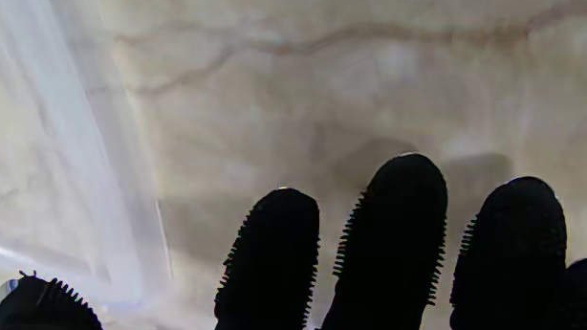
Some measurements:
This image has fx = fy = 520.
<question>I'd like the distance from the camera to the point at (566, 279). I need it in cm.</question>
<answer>roughly 9.9cm</answer>
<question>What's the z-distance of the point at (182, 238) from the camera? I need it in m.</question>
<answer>roughly 0.172m</answer>
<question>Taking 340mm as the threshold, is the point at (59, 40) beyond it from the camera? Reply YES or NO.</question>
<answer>NO</answer>
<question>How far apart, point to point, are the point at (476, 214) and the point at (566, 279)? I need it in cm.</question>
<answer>roughly 2.4cm</answer>
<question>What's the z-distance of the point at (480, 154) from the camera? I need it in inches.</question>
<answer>roughly 4.4in</answer>
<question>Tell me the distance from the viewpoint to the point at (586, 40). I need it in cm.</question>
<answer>roughly 9.0cm</answer>
